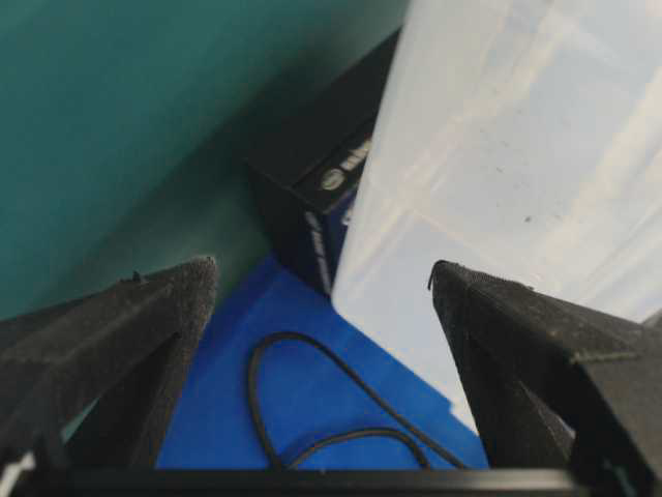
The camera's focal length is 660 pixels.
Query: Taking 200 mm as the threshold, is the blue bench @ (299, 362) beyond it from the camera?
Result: yes
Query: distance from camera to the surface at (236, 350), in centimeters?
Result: 34.7
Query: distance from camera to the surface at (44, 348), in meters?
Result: 0.096
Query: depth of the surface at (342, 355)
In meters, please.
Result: 0.338
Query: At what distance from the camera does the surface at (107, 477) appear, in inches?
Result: 3.6
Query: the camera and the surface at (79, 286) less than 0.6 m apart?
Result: yes
